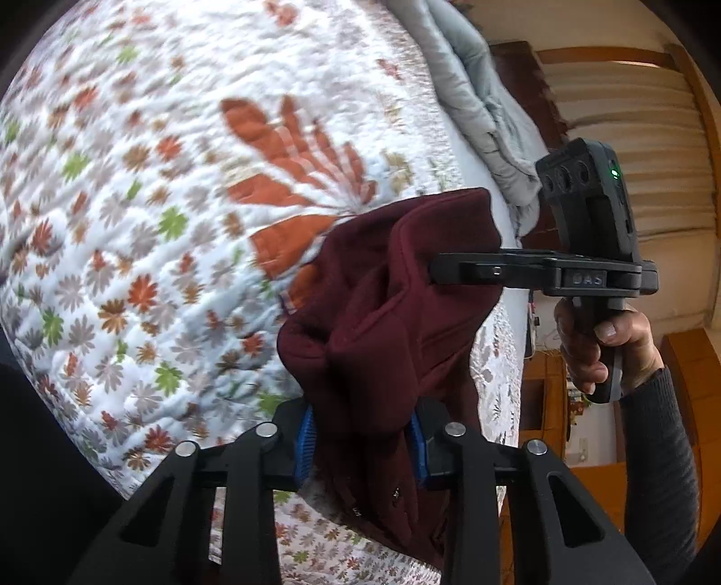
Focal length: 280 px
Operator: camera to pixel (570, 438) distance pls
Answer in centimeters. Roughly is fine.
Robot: 180
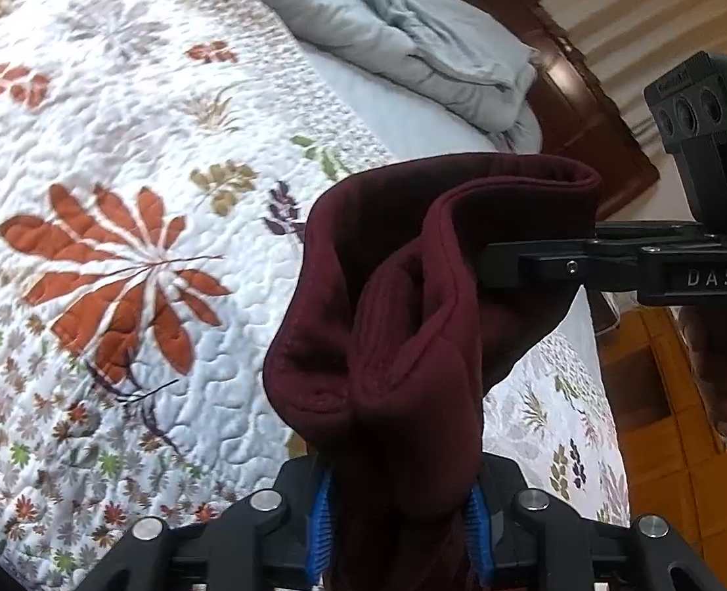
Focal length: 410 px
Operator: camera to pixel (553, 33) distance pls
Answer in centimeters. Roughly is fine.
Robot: 145
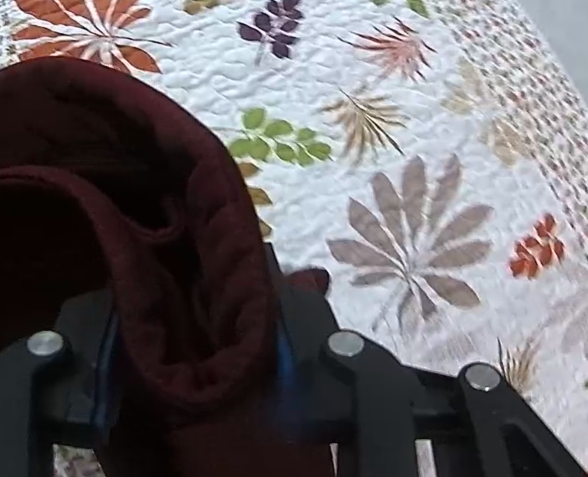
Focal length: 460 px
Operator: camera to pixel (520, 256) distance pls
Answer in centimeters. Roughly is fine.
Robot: 47
